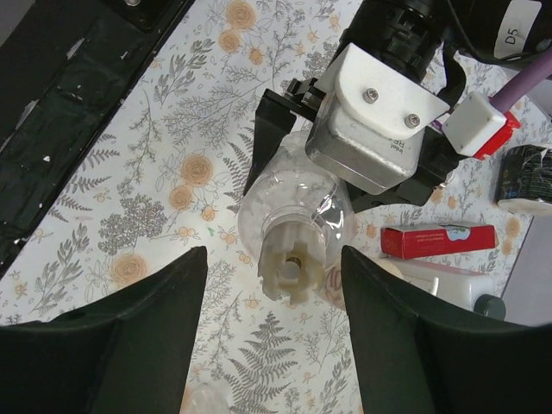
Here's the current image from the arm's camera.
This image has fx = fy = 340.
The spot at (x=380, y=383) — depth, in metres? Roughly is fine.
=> The camera is 0.09 m from the spot at (x=380, y=383).
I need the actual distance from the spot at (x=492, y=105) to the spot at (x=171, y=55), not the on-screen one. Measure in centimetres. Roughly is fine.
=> Close to 39 cm.
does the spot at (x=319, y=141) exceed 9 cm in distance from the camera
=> yep
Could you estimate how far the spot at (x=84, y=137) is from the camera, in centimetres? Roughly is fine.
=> Estimated at 39 cm.
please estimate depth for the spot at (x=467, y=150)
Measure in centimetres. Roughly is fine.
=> Close to 13 cm.
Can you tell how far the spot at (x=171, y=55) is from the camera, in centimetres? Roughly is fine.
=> Around 42 cm.
